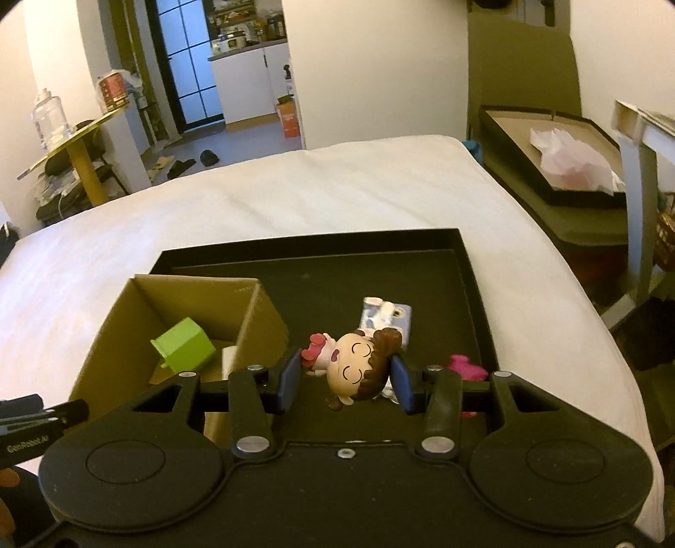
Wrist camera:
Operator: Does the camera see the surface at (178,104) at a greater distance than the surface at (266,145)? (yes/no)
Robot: yes
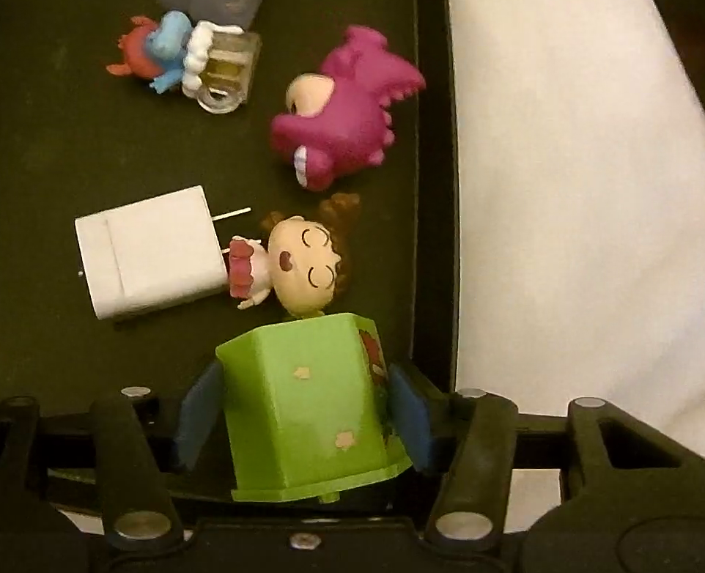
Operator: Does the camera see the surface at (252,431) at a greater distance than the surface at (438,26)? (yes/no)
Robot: no
